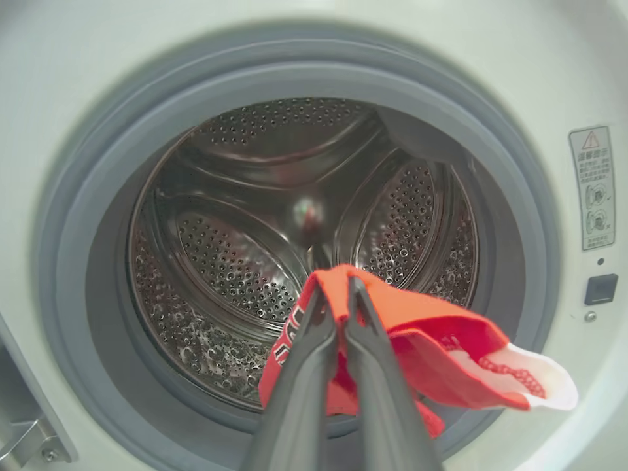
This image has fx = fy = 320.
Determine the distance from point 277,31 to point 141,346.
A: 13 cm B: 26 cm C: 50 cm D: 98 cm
B
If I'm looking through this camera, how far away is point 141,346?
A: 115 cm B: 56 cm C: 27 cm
C
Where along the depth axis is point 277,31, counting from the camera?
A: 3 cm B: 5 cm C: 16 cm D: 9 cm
C
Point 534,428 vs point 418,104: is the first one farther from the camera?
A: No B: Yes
B
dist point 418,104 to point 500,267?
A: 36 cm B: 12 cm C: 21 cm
B
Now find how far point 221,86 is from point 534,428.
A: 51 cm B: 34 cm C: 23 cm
B
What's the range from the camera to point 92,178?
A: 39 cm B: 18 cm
B
